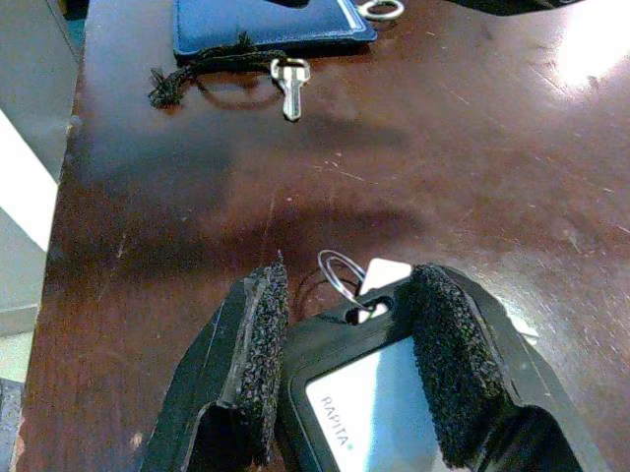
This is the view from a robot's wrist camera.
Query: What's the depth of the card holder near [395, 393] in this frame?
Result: 3.7 inches
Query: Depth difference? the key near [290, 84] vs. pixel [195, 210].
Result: 1.7 inches
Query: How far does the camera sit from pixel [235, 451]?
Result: 2.8 inches
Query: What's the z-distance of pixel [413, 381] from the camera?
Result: 3.8 inches
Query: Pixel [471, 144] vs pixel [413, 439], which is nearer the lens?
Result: pixel [413, 439]
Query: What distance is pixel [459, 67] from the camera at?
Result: 8.0 inches
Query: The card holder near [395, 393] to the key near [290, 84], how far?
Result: 5.8 inches
